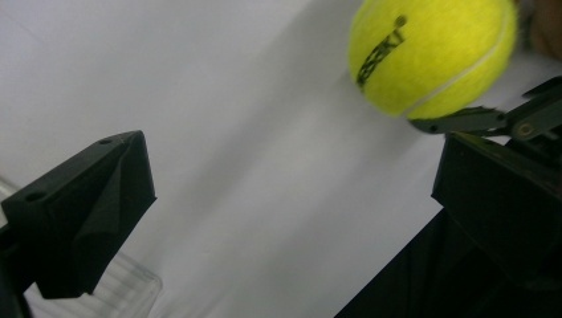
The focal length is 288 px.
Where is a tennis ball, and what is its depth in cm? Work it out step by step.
Position in the image: (432, 55)
Edge pixels: (349, 60), (508, 60)
Size in pixels = 508 - 349 = 159 px
Physical size ~ 6.5 cm
Distance from the camera = focal length * physical size / size in pixels = 288 * 6.5 / 159 = 11.8 cm
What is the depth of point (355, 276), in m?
0.223
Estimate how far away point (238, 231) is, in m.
0.207
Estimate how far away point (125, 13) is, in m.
0.174
